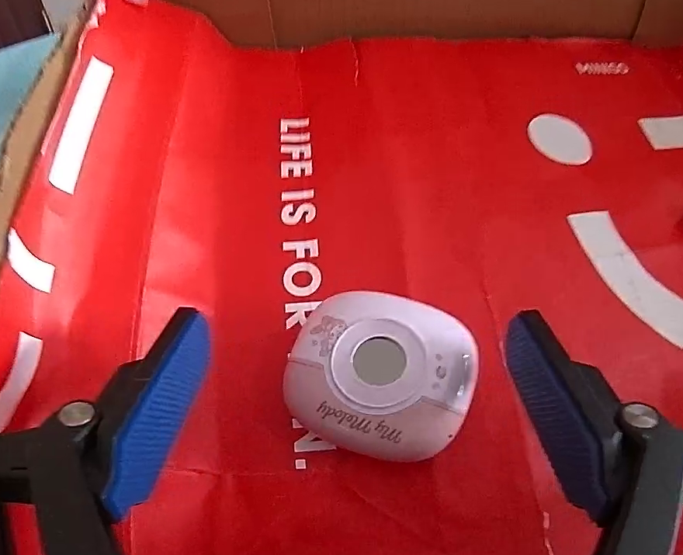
the point at column 636, row 395 or the red printed sheet at column 422, row 178 farther away	the red printed sheet at column 422, row 178
depth of the point at column 34, row 56	25.2 cm
the point at column 403, row 544 camera distance	12.3 cm
estimated depth of the point at column 75, row 148	14.6 cm
